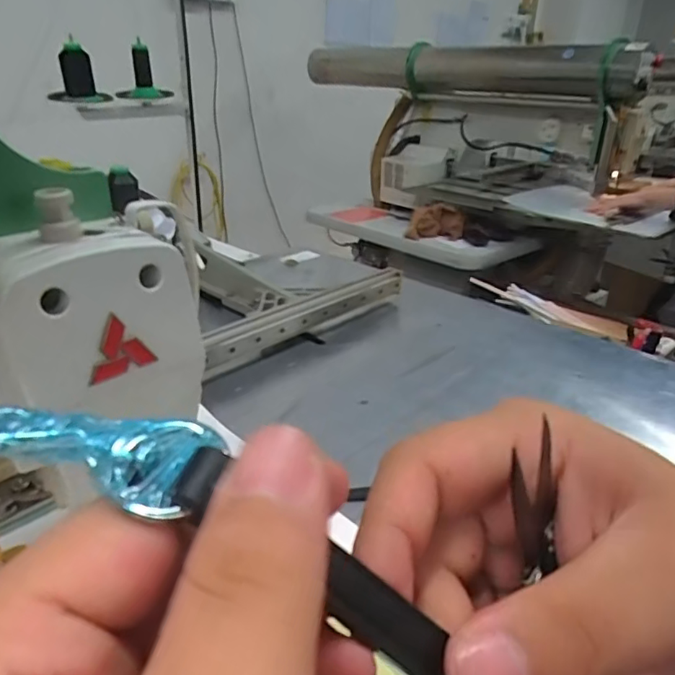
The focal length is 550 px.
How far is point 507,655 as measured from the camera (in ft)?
0.385

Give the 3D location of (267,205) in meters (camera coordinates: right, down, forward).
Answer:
(-0.296, -0.557, 2.307)

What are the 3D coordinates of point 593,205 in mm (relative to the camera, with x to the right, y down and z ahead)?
(684, -353, 1462)

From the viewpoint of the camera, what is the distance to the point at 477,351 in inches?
28.71

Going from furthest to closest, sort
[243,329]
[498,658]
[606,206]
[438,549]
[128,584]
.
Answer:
[606,206] > [243,329] > [438,549] > [498,658] > [128,584]

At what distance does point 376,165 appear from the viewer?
6.632 ft

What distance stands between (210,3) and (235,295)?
1688 mm

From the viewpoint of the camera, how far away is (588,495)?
146mm

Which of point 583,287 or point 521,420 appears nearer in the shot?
point 521,420

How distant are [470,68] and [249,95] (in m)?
0.977

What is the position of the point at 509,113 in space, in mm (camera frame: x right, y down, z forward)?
(532, -692, 1693)

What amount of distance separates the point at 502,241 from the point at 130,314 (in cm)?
153.8

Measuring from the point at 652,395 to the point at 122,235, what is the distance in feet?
1.996

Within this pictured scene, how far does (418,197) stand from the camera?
1.845 m

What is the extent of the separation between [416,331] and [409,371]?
13.1 centimetres

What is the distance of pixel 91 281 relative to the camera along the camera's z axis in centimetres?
27.5

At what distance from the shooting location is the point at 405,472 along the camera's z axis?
0.138 meters

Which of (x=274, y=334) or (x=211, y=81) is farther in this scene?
(x=211, y=81)

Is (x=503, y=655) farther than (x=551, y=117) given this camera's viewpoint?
No

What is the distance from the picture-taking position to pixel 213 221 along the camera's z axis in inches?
91.39

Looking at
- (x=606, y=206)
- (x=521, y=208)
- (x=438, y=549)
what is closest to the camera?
(x=438, y=549)

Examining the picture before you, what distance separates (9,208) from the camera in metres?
0.292

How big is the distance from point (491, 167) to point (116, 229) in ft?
5.633
